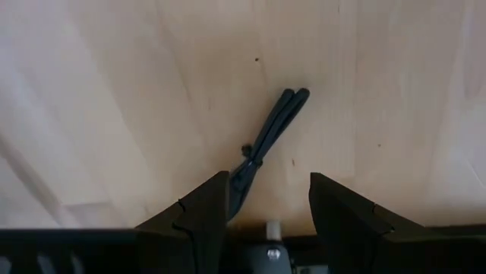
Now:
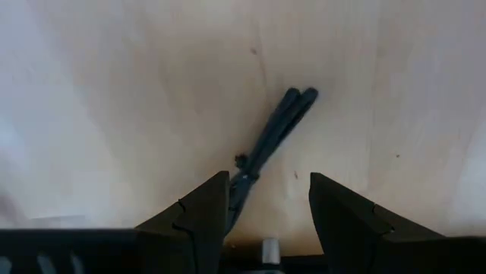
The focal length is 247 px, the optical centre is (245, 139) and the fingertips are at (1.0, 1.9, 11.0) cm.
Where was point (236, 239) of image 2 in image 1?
[243, 220]
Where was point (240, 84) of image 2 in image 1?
[245, 84]
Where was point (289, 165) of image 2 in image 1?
[287, 154]
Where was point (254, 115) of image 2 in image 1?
[257, 111]
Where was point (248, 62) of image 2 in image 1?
[252, 66]
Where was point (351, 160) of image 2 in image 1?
[340, 150]
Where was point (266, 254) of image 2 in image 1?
[269, 235]
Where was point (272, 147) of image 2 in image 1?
[272, 138]
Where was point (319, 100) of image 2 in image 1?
[310, 99]
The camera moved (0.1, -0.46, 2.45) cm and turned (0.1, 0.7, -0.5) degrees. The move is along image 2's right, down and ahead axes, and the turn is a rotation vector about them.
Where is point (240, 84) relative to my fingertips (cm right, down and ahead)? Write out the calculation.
Same point in image 1: (245, 84)
Lens distortion: small
With the camera's turn undone = (245, 84) rotated by (-0.1, -0.7, 0.5) degrees = (242, 84)
Disparity in x = 242 − 240 = 2 px, too small to triangulate
Depth by eye ≈ 12.0 cm
Right of the camera = (x − centre x) × depth ÷ focal length = (240 − 245) × 12.0 ÷ 247 = -0.2 cm
Down from the camera = (y − centre y) × depth ÷ focal length = (84 − 139) × 12.0 ÷ 247 = -2.7 cm
Offset = (right, down, depth) − fingertips = (-0.2, -2.7, 12.0) − (1.0, 1.9, 11.0) = (-1.2, -4.6, 1.0) cm
Between the fingers? no
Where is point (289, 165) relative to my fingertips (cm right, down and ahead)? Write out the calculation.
Same point in image 1: (287, 154)
Lens distortion: small
With the camera's turn undone = (287, 154) rotated by (-0.1, -0.7, 0.5) degrees = (284, 155)
Disparity in y = 155 − 165 = -10 px
Pixels from centre = 155 − 139 = 16 px
Depth = (focal length × move down − pixels from centre × move ahead) ÷ disparity = (247 × (-0.46) − 16 × 2.45) ÷ (-10) = (-113.62 − 39.2) ÷ (-10) = -152.82 ÷ (-10) = 15.3 cm
Right of the camera = (x − centre x) × depth ÷ focal length = (289 − 245) × 15.3 ÷ 247 = 2.7 cm
Down from the camera = (y − centre y) × depth ÷ focal length = (165 − 139) × 15.3 ÷ 247 = 1.6 cm
Offset = (right, down, depth) − fingertips = (2.7, 1.6, 15.3) − (1.0, 1.9, 11.0) = (1.7, -0.3, 4.3) cm
Between the fingers? no
